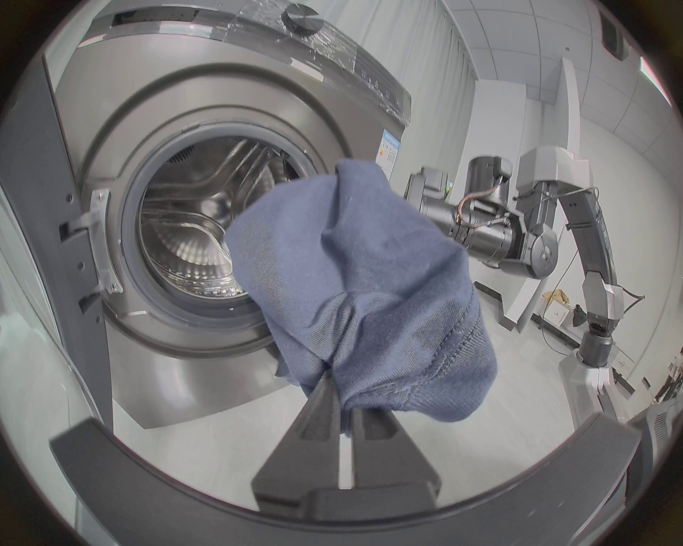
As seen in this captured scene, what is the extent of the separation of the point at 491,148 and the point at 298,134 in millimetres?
2763

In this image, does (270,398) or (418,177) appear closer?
(418,177)

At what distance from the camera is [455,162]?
1.818 m

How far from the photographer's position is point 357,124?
26.6 cm

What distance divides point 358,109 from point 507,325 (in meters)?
1.984

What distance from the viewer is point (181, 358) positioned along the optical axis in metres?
0.236

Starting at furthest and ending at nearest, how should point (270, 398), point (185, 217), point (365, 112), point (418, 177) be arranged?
1. point (270, 398)
2. point (185, 217)
3. point (365, 112)
4. point (418, 177)

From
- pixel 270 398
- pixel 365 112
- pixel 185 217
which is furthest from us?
pixel 270 398

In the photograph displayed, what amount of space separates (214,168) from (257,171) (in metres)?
0.120

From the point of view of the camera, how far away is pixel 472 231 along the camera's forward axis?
16.8 centimetres

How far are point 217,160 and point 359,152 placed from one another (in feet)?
1.182

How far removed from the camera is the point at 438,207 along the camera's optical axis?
0.182 metres

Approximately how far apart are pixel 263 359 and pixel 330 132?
0.461 m

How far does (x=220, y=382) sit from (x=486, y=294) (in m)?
2.891

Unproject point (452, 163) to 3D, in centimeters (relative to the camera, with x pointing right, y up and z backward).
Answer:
(129.9, 126.1, -176.5)

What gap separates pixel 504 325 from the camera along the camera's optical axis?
1.316 m

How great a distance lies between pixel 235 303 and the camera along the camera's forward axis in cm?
34.2

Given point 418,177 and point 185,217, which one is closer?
point 418,177

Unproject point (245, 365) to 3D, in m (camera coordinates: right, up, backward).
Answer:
(-0.203, -0.202, -0.342)

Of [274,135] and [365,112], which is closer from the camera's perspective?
[274,135]

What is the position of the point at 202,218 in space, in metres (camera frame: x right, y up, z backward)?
(-0.368, 0.140, -0.411)

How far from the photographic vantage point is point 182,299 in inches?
10.20

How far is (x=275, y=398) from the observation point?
1.511 ft
